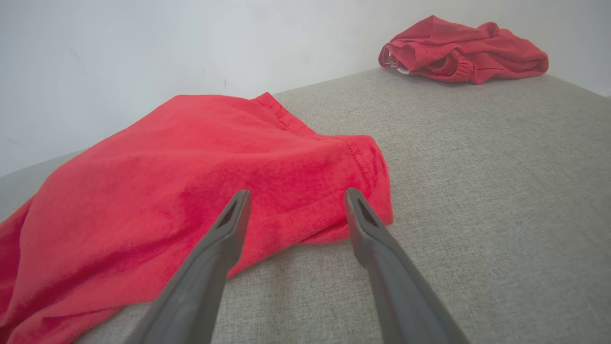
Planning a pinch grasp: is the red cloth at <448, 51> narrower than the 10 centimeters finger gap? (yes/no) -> yes
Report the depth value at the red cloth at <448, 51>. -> It's roughly 0.253 meters from the lens.
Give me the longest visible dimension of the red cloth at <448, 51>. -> My estimate is 0.186 meters.
